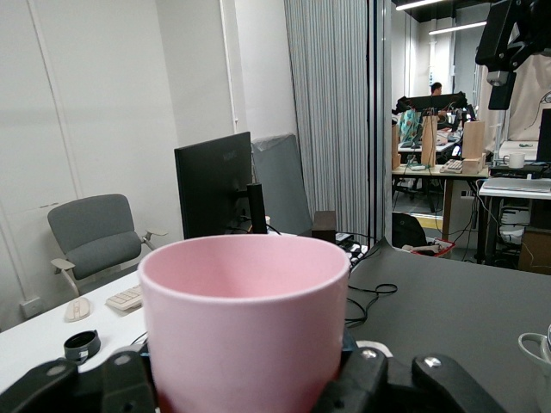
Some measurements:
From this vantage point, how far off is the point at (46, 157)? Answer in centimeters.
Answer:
189.8
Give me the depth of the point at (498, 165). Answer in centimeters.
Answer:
225.1
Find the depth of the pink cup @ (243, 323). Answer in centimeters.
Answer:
8.4
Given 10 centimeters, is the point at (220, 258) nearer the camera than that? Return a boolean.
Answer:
false
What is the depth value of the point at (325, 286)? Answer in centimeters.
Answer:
9.1
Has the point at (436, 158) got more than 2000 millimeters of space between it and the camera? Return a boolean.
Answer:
true
